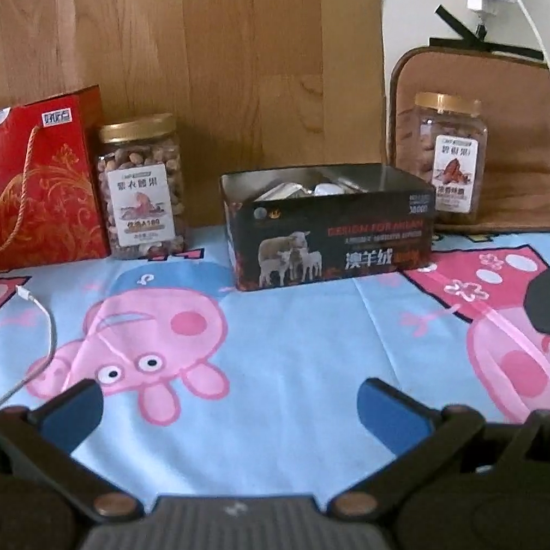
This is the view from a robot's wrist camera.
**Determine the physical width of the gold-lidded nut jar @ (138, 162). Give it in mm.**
The real width of the gold-lidded nut jar @ (138, 162) is roughly 88 mm.

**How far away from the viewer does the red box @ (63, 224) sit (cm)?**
The distance between the lens and the red box @ (63, 224) is 43.0 cm.

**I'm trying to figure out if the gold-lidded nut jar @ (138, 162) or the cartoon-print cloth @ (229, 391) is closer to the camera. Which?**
Of the gold-lidded nut jar @ (138, 162) and the cartoon-print cloth @ (229, 391), the lower depth value goes to the cartoon-print cloth.

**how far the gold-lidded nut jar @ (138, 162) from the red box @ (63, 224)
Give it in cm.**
The red box @ (63, 224) lies at a distance from the gold-lidded nut jar @ (138, 162) of about 11.6 cm.

